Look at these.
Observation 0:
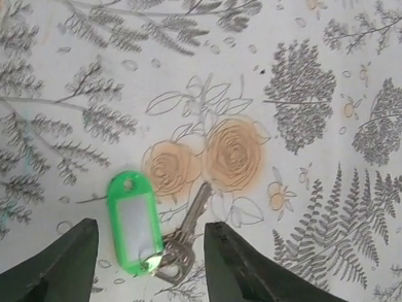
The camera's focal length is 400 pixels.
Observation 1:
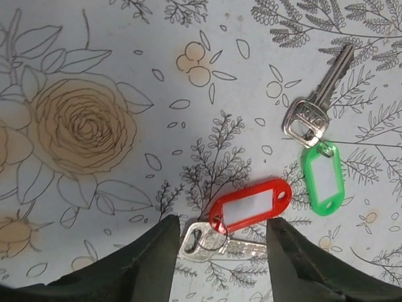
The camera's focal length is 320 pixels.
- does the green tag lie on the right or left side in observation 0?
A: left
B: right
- A
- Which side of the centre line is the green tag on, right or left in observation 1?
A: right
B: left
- A
